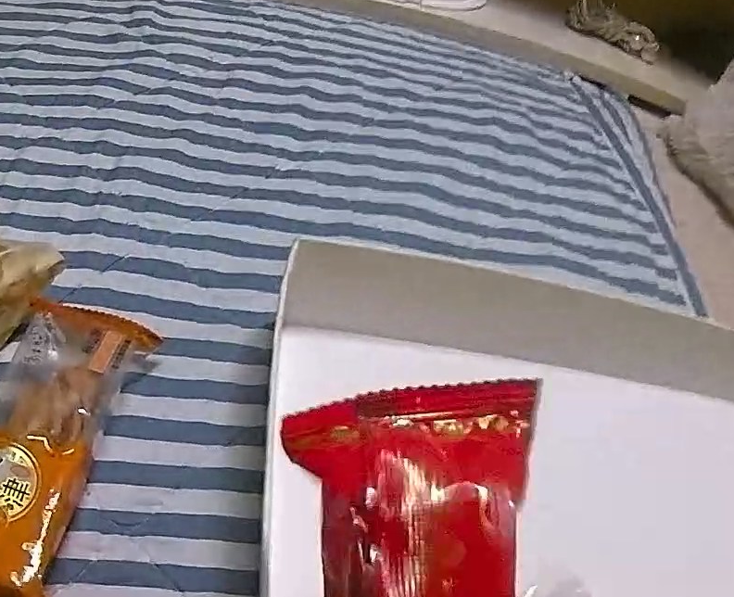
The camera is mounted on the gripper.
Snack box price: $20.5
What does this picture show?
It shows a shiny red packet in an open white box, with other wrapped packets beside it on a striped cloth.
I'm checking: the spot at (634, 538) further than 40 centimetres from the camera? True or false?
false
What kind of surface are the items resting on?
They are on a blue and white striped cloth.
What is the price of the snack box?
$20.5
am i right that the striped blanket @ (197, 141) is further from camera than the orange packet @ (17, 502)
True or false?
true
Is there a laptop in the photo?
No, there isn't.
Give the depth of the long red snack packet @ (434, 530) relative to the camera. A rough figure will do. Don't use digits.
thirteen centimetres
